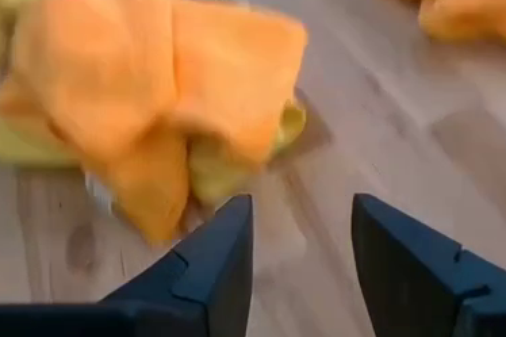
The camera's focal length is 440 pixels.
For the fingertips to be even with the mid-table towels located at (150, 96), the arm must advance 0.107 metres.
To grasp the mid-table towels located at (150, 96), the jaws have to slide left.
